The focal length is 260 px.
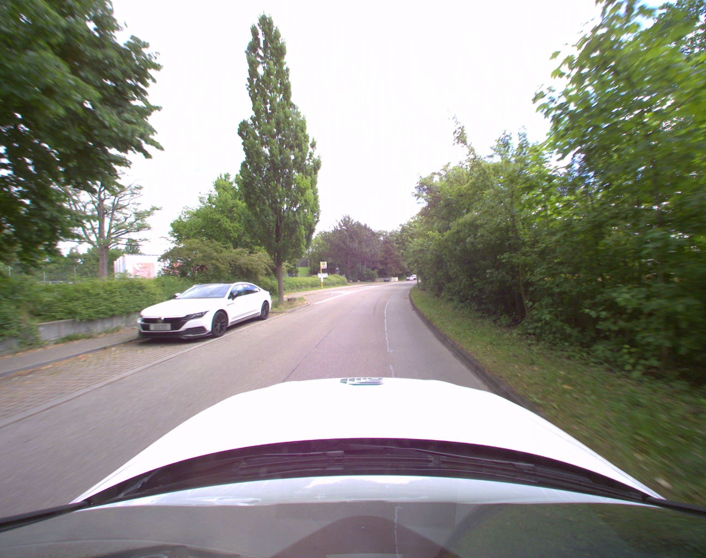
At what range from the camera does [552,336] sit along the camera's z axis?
537 centimetres

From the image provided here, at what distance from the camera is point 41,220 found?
5887 mm

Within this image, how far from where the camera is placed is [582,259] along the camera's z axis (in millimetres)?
4717

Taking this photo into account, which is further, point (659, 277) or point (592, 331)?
point (592, 331)

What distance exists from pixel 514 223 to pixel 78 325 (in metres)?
10.9

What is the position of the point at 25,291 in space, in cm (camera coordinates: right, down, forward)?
(-894, 38, 711)

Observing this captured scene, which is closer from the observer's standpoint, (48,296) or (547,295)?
(547,295)

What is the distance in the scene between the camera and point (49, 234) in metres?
6.56

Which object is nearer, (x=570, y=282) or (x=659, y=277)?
(x=659, y=277)

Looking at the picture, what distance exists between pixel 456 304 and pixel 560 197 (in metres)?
6.51

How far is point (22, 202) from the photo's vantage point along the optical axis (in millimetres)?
6397

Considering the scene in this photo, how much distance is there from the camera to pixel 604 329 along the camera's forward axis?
4.30m

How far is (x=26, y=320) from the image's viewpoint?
223 inches

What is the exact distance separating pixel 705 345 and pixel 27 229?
1178 cm

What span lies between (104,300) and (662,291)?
11741mm

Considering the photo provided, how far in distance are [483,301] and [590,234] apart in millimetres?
4915

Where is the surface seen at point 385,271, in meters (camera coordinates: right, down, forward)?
(7.78, -1.66, 75.21)

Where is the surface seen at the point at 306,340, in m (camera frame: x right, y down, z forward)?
(-1.32, 1.60, 6.78)

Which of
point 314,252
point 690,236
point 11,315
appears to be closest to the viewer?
point 690,236

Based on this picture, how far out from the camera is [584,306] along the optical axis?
4.26m

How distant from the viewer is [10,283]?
7283mm

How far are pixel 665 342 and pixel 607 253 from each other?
4.14 ft

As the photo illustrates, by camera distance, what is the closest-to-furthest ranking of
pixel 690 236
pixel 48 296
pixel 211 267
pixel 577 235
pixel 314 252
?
pixel 690 236 < pixel 577 235 < pixel 48 296 < pixel 211 267 < pixel 314 252
